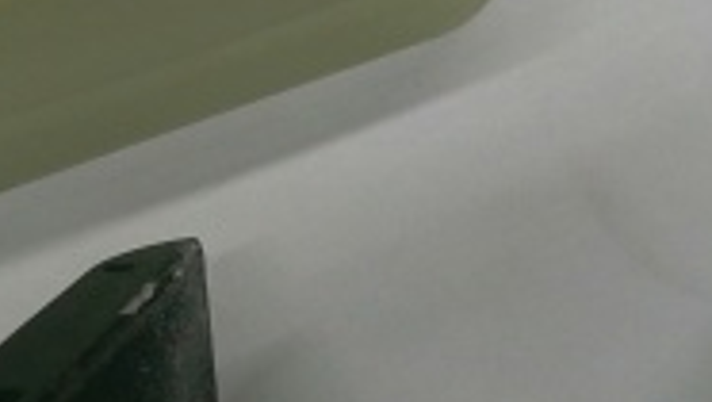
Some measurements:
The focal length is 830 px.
### hey which is further back, pixel [484, 101] or pixel [170, 342]
Tell me briefly.
Pixel [484, 101], by depth.

### how far away is pixel [572, 204] from the camera in this shot
Give it in centimetres. Tell me briefly.
About 11.5 cm from the camera.

### Measure pixel [572, 204] to pixel [231, 70], straight line. Give it in centimetres. Tell me briefly.
That's roughly 5.2 cm.

### What's the z-distance of pixel [120, 212] from the camera in centimetres? Tell me briefly.
Pixel [120, 212] sits about 12.2 cm away.

### how far apart pixel [101, 162] and pixel [120, 212]
Give it in centimetres. Tell me briefly.
Close to 0.9 cm.

### the depth at pixel [710, 346] in centimetres? Tell me briefly.
About 10.3 cm.

### how far between pixel [170, 342] and pixel [710, 346]
Give it in centimetres. Tell me briefly.
About 6.7 cm apart.

